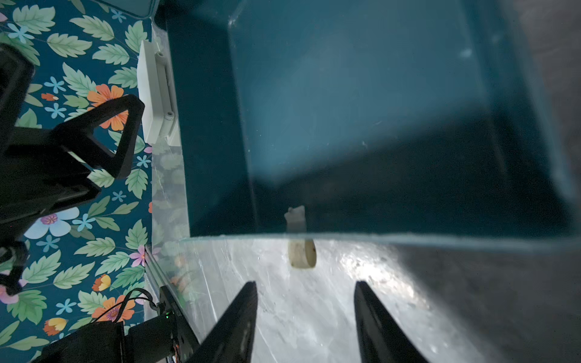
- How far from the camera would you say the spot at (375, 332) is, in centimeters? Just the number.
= 6.7
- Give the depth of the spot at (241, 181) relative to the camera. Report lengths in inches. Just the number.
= 6.7
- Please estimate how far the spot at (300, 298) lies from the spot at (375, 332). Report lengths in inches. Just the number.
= 3.8
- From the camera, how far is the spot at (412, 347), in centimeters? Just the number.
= 6.0
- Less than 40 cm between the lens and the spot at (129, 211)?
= no
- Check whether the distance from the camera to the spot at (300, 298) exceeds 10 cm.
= yes
